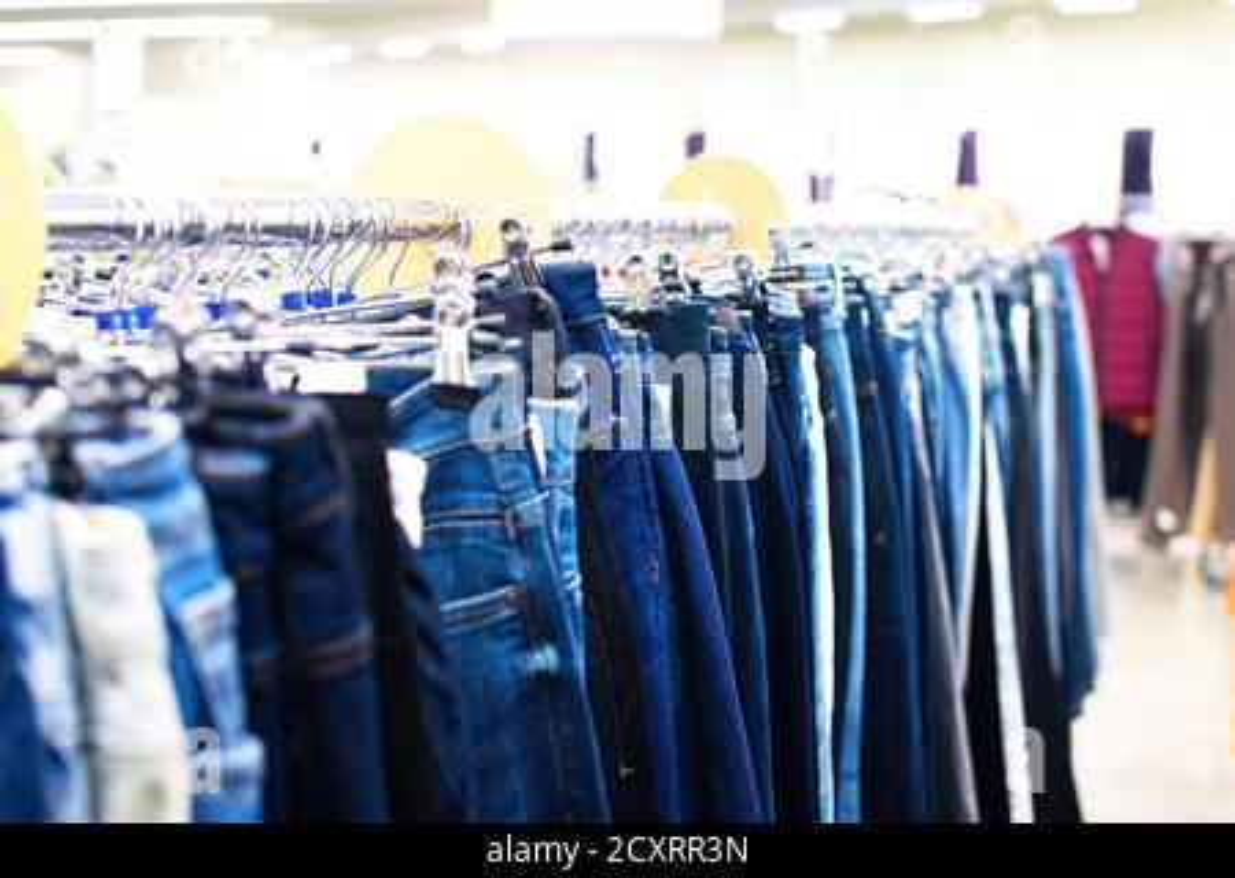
Distance, the white label tag at (407, 492) to the clothing rack at (242, 220)? (in meters) Round it.
0.6 m
Estimate the camera's range to the clothing rack at (242, 220). (in meters) Round it.
2.9 m
Could you estimate how far the point at (443, 742) is from the camera? (in meters) Round it.
2.4 m
Can you tell how far the yellow circular sign at (459, 182) is from the camera? (in meters) Round it.
3.7 m
Is it the case that the white label tag at (407, 492) lies farther from the camera than the point at (780, 363)?
no
Tell me the distance from the viewpoint to the point at (130, 662). (in meters) Round it.
2.1 m
Camera distance of the point at (152, 478)? (in meters) Round it.
2.1 m
Please give distance of the yellow circular sign at (459, 182) from the point at (152, 478). (in meters) Round it.
1.7 m
